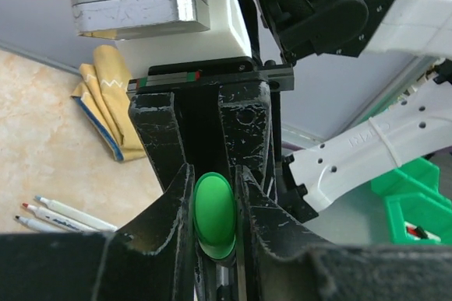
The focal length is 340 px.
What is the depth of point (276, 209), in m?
0.095
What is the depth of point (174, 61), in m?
0.153
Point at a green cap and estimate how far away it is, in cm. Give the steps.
Location: (213, 191)
Opposite edges: (213, 172), (216, 258)
Span in the image = sqrt((216 - 213)**2 + (258 - 172)**2) = 86 px
Physical span ~ 3.1 cm
Distance from the camera = focal length * physical span / span in the image = 340 * 3.1 / 86 = 12.3 cm
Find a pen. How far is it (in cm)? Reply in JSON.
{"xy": [43, 213], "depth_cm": 39.3}
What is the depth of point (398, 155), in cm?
36.9
